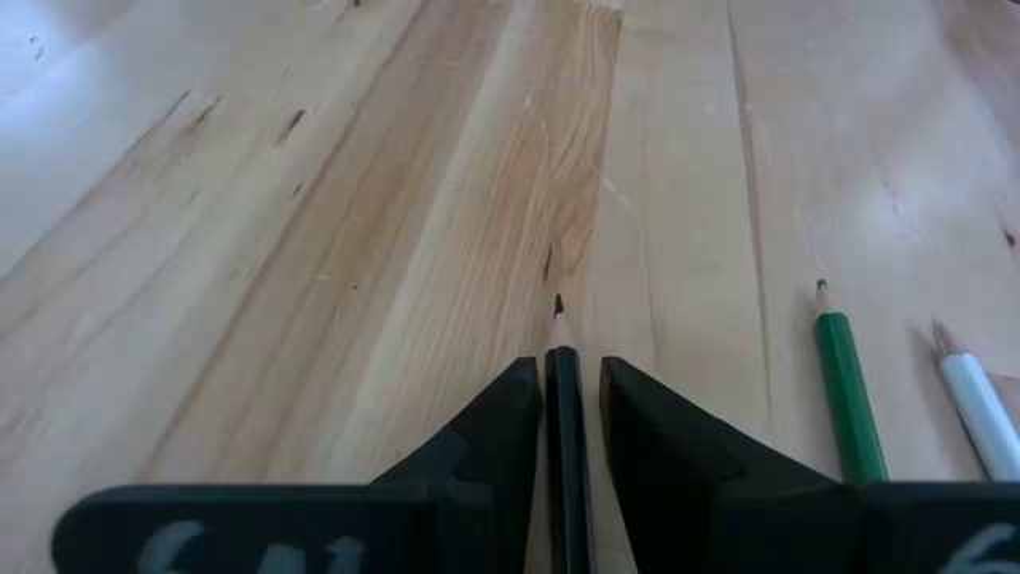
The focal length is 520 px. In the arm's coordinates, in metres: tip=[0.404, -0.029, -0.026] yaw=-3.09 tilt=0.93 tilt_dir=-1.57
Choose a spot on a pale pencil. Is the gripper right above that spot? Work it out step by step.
Pale pencil: at (982, 412)
Where the gripper would land: (562, 381)
Offset right in the image ≈ 0.068 m
Offset up in the image ≈ -0.014 m
Image right, in the arm's axes = (cos(yaw), sin(yaw)) = (cos(-3.09), sin(-3.09)) = (-0.999, -0.052)
Image up, in the arm's axes = (-sin(yaw), cos(yaw)) = (0.052, -0.999)
Move = offset right × image right + offset up × image up = 0.068 × (-0.999, -0.052) + (-0.014) × (0.052, -0.999) = (-0.069, 0.010) m
Goal = tip + move = (0.404, -0.029) + (-0.069, 0.010) = (0.335, -0.019) m
Distance to move = √((-0.069)² + 0.010²) = 0.070 m
Lined up (within 0.02 m)? 0.070 ≥ 0.02, so no
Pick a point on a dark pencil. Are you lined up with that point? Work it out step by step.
Dark pencil: at (564, 399)
Where the gripper would land: (562, 381)
Offset right in the image ≈ -0.004 m
Offset up in the image ≈ -0.012 m
Image right, in the arm's axes = (cos(yaw), sin(yaw)) = (cos(-3.09), sin(-3.09)) = (-0.999, -0.052)
Image up, in the arm's axes = (-sin(yaw), cos(yaw)) = (0.052, -0.999)
Move = offset right × image right + offset up × image up = -0.004 × (-0.999, -0.052) + (-0.012) × (0.052, -0.999) = (0.003, 0.012) m
Goal = tip + move = (0.404, -0.029) + (0.003, 0.012) = (0.407, -0.017) m
Distance to move = √(0.003² + 0.012²) = 0.012 m
Lined up (within 0.02 m)? 0.012 < 0.02, so yes
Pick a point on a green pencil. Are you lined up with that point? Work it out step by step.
Green pencil: at (845, 391)
Where the gripper would land: (562, 381)
Offset right in the image ≈ 0.045 m
Offset up in the image ≈ -0.010 m
Image right, in the arm's axes = (cos(yaw), sin(yaw)) = (cos(-3.09), sin(-3.09)) = (-0.999, -0.052)
Image up, in the arm's axes = (-sin(yaw), cos(yaw)) = (0.052, -0.999)
Move = offset right × image right + offset up × image up = 0.045 × (-0.999, -0.052) + (-0.010) × (0.052, -0.999) = (-0.045, 0.008) m
Goal = tip + move = (0.404, -0.029) + (-0.045, 0.008) = (0.359, -0.021) m
Distance to move = √((-0.045)² + 0.008²) = 0.046 m
Lined up (within 0.02 m)? 0.046 ≥ 0.02, so no
